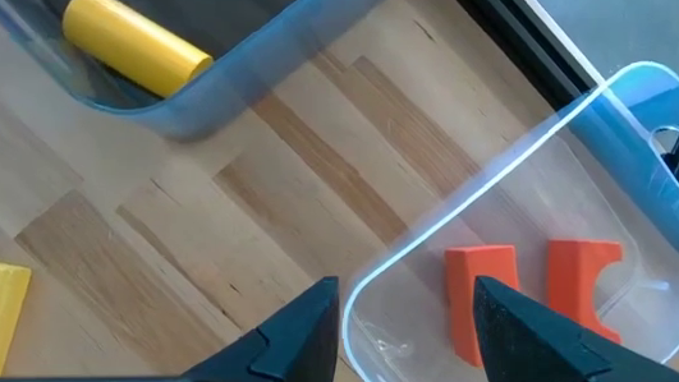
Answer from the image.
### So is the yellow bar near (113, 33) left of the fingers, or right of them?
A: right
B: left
B

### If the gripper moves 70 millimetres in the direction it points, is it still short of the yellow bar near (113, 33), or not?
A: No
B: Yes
B

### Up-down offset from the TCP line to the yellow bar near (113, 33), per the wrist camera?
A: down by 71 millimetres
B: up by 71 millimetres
B

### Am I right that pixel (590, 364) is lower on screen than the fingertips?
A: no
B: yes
B

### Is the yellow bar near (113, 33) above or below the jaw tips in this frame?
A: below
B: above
B

